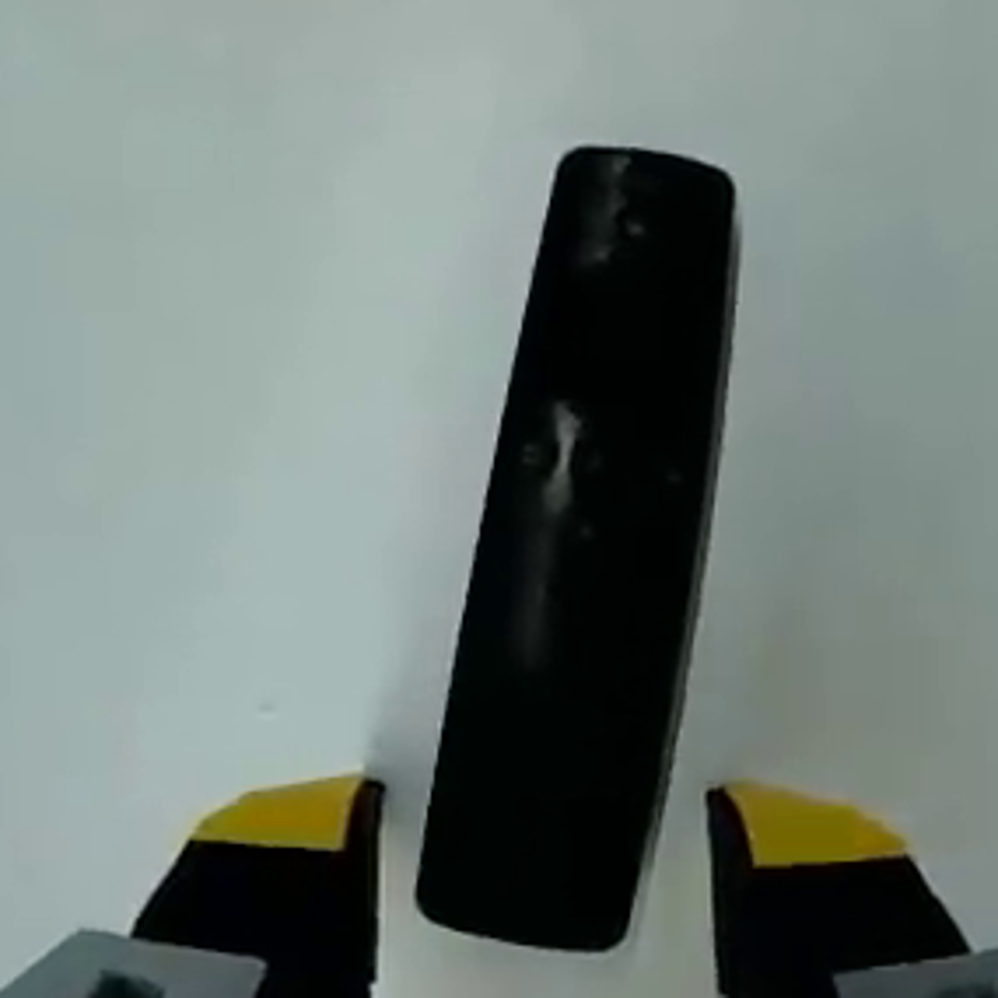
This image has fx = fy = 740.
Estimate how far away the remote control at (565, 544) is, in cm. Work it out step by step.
Real size ≈ 3.6 cm
Edges: (480, 529), (701, 569)
Size in the image = √((701 − 480)² + (569 − 529)²) = 225 px
Depth = focal length × real size / size in the image = 740 × 3.6 / 225 = 11.8 cm
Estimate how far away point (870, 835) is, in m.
0.083
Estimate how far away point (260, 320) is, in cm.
15.0
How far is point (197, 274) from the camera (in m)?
0.153
